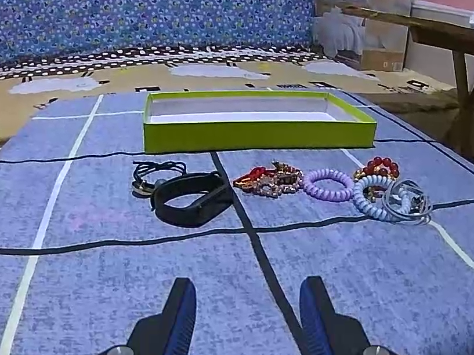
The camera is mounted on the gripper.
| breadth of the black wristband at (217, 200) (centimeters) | 6 |
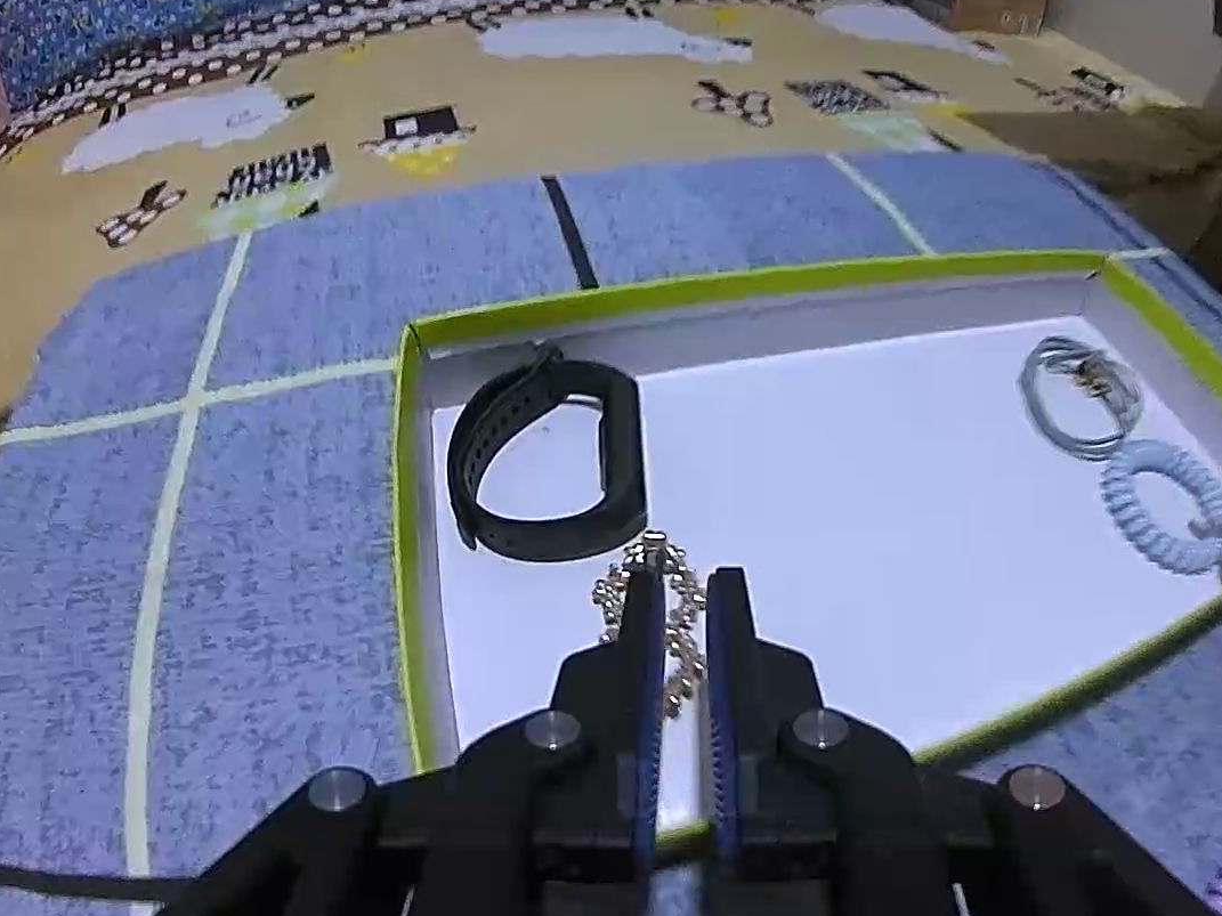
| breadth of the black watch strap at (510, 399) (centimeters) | 5 |
